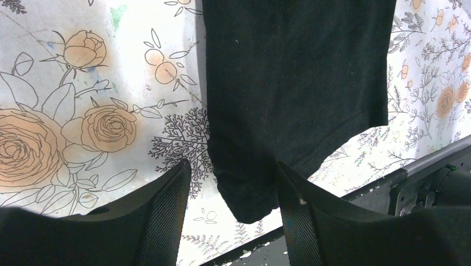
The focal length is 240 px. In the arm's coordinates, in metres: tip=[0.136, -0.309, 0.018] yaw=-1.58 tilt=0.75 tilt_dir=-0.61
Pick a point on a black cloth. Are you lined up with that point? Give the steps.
Black cloth: at (296, 52)
Spot straight below the gripper: (225, 159)
Error right in the picture ≈ 0.055 m
Error up in the picture ≈ 0.071 m
Picture right, in the arm's axes = (cos(yaw), sin(yaw)) = (cos(-1.58), sin(-1.58)) = (-0.009, -1.000)
Picture up, in the arm's axes = (-sin(yaw), cos(yaw)) = (1.000, -0.009)
Move = error right * picture right + error up * picture up = 0.055 * (-0.009, -1.000) + 0.071 * (1.000, -0.009) = (0.071, -0.056) m
Goal = tip + move = (0.136, -0.309) + (0.071, -0.056) = (0.207, -0.365) m
Distance to move = sqrt(0.071^2 + (-0.056)^2) = 0.090 m
Lined up (within 0.02 m)? 0.090 >= 0.02, so no
